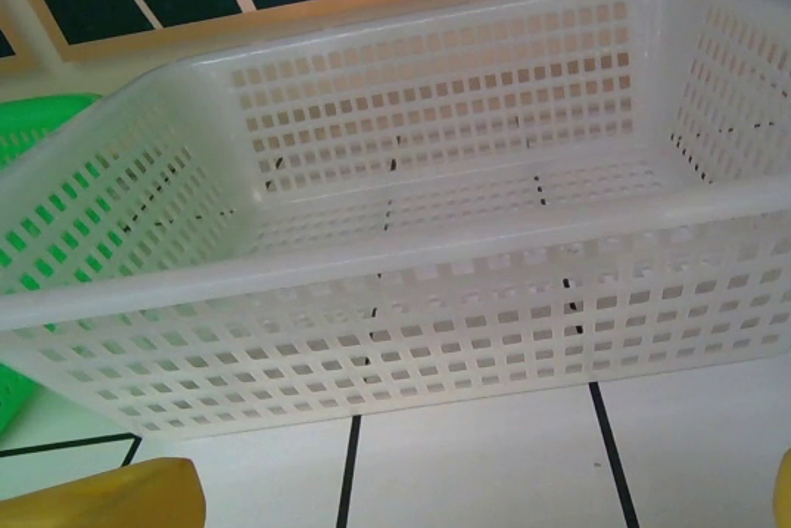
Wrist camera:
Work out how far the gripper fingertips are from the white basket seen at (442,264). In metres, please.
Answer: 0.077
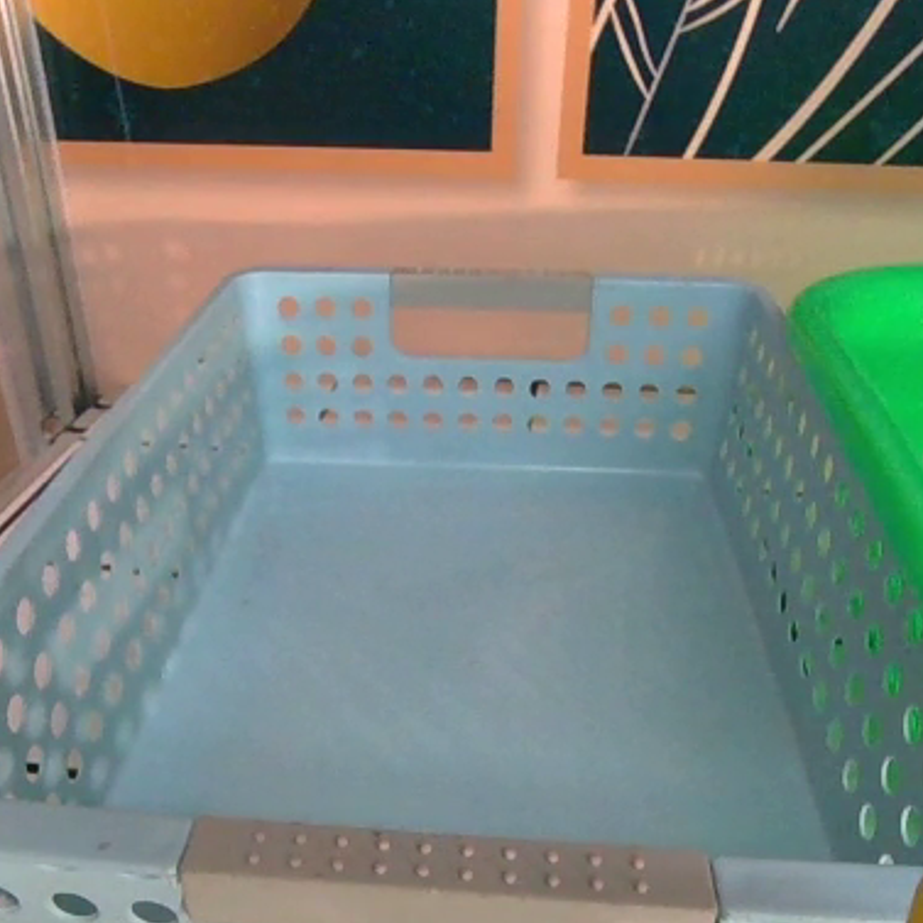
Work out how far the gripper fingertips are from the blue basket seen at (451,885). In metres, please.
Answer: 0.050
